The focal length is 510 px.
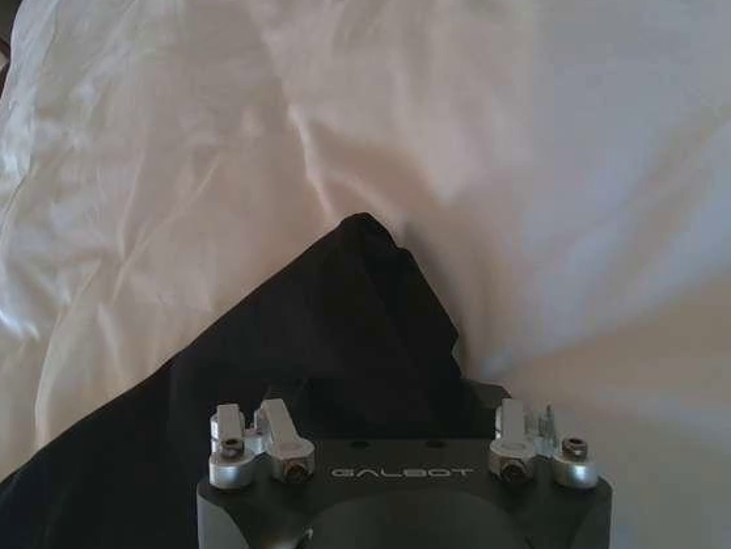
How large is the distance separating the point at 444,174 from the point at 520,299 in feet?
0.231

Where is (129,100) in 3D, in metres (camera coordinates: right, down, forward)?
(-0.242, -0.179, 0.522)

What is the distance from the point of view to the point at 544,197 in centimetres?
19.9

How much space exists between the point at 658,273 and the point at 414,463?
10.2 centimetres

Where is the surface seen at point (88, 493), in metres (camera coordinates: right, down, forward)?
(-0.159, 0.126, 0.291)

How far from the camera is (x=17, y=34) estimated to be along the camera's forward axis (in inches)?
46.37

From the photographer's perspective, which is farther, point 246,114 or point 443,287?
point 246,114

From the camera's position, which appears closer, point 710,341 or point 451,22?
point 710,341

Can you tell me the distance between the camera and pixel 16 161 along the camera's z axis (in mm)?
745

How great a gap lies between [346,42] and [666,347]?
10.51 inches

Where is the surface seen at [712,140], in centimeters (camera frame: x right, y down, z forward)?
(11.2, -4.3, 16.6)

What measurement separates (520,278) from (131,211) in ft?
1.174

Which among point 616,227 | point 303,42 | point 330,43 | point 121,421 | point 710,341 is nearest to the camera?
point 710,341

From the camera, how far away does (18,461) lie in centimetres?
37.0

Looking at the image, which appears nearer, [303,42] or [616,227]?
[616,227]

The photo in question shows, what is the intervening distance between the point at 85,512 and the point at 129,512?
0.117 ft

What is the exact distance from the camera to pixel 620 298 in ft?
0.565

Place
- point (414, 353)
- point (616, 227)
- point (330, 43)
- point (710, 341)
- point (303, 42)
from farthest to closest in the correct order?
1. point (303, 42)
2. point (330, 43)
3. point (414, 353)
4. point (616, 227)
5. point (710, 341)

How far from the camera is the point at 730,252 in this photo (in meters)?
0.154

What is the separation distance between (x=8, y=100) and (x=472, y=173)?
1.116 m

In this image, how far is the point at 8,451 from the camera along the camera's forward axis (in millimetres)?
382

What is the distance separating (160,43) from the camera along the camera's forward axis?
522 mm

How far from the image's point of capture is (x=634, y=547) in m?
0.147
